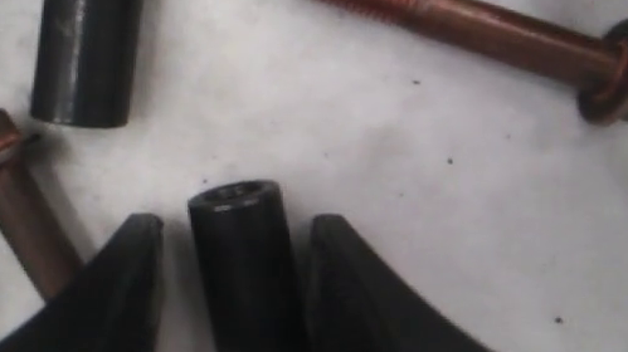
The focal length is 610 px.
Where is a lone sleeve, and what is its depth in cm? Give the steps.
Location: (249, 283)
Edge pixels: (205, 295), (298, 276)
Apparent size = sqrt((298 - 205)**2 + (295 - 276)**2) = 95 px
Real size ~ 1.7 cm
Distance from the camera = focal length * real size / apparent size = 610 * 1.7 / 95 = 10.9 cm
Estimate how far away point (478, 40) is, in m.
0.112
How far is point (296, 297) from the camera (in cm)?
11.3
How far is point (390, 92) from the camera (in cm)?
12.3
